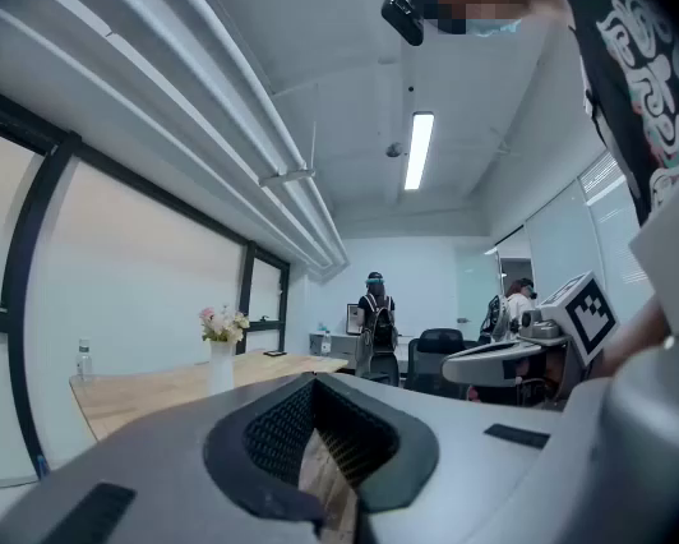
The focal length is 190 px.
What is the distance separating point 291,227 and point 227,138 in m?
1.316

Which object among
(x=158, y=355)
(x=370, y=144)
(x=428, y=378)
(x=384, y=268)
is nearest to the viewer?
(x=158, y=355)

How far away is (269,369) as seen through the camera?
1007 mm

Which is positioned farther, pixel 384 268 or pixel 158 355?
pixel 384 268

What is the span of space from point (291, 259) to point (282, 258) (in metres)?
0.135

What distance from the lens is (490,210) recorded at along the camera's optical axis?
3194 millimetres

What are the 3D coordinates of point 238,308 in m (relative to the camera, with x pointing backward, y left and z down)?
(-1.781, 1.035, 0.371)

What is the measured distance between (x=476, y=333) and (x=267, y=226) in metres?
3.702

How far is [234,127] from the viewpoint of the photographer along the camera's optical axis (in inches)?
31.95

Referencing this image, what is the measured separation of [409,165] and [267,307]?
2.566m

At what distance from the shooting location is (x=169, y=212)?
3.377 feet

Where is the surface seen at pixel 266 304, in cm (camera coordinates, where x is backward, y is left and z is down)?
(-230.7, 93.0, 41.4)

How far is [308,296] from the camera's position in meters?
2.862

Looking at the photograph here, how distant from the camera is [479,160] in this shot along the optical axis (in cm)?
262.0

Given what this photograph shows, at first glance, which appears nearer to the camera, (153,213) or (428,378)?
(153,213)

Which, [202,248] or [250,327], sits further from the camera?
[250,327]

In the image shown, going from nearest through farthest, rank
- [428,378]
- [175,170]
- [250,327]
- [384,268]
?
[175,170]
[428,378]
[250,327]
[384,268]

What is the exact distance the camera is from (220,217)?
1.384 m

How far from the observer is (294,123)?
2.140 metres

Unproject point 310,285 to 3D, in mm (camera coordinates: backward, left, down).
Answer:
(-3179, 478, 224)

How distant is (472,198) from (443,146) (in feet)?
5.659

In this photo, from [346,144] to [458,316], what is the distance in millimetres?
3348

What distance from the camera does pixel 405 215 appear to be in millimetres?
3823
